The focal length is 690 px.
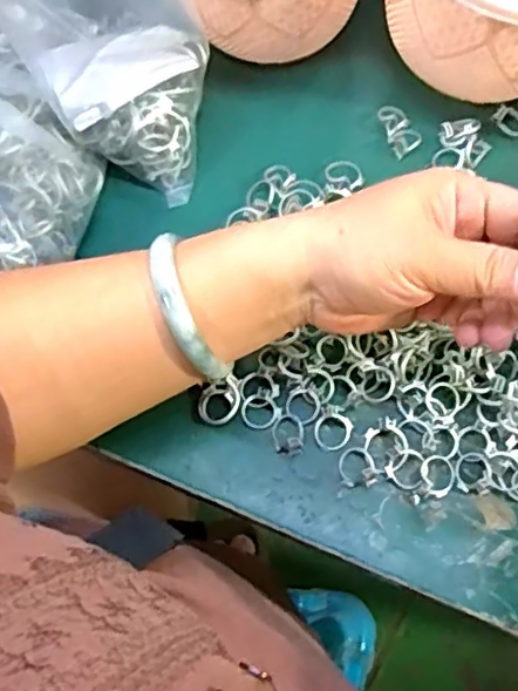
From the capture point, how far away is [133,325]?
29.7 cm

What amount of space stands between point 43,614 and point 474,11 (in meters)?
0.332

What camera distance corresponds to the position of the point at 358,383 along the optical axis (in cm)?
35.4

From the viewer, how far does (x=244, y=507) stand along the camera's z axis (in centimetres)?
34.1

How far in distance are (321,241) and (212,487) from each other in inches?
5.58

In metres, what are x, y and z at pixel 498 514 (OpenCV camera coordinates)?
(0.117, 0.083, 0.321)

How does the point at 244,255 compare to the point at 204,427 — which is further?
the point at 204,427

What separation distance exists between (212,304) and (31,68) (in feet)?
0.703

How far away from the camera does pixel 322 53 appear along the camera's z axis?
17.98 inches

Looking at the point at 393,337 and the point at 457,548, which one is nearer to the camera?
the point at 457,548

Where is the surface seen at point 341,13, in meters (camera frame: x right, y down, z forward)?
(0.051, -0.201, 0.424)

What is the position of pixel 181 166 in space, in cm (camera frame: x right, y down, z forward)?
(-4.5, -10.6, 42.2)

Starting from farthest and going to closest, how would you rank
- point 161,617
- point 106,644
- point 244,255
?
point 244,255 > point 161,617 > point 106,644

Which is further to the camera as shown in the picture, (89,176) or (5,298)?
(89,176)

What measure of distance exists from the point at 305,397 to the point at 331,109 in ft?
0.655

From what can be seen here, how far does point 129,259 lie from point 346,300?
97 mm

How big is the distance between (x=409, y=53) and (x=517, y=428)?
0.743ft

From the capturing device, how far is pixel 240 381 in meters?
0.357

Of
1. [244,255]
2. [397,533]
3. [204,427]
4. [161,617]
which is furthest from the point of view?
[204,427]

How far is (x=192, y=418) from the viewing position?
36.1 centimetres

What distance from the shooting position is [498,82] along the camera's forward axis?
1.276 feet

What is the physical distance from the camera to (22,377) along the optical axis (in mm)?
293

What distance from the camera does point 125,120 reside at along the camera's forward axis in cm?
40.5
